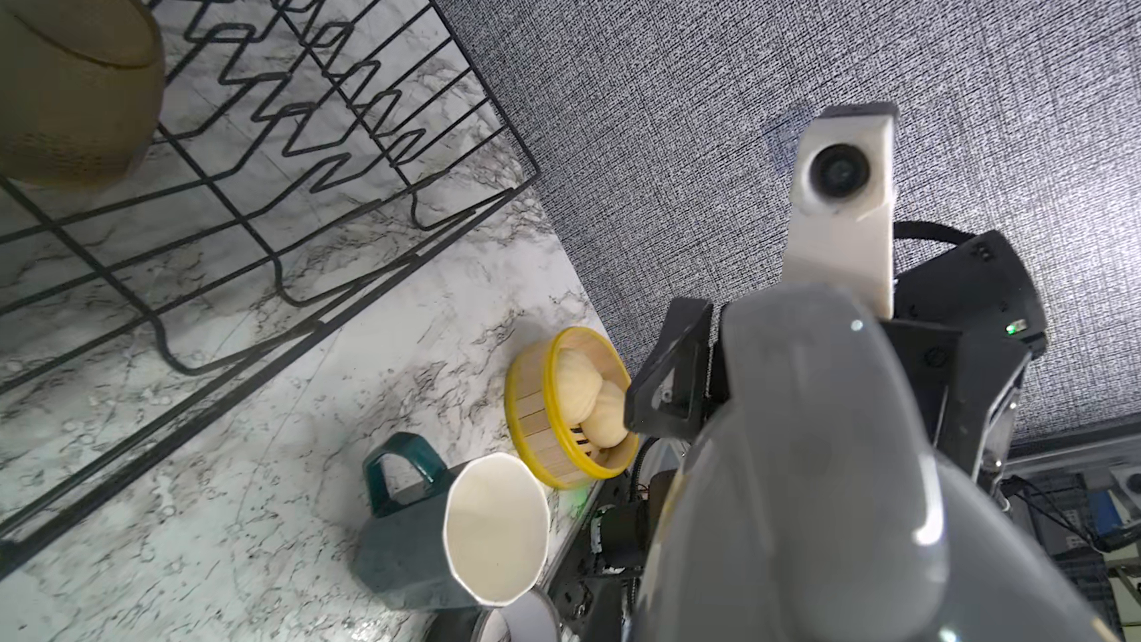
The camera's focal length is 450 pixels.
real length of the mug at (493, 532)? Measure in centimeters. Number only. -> 11.2
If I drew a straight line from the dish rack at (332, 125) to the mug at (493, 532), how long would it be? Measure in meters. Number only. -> 0.355
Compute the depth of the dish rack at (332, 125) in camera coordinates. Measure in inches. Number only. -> 15.4
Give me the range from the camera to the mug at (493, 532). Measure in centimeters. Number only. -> 29.6
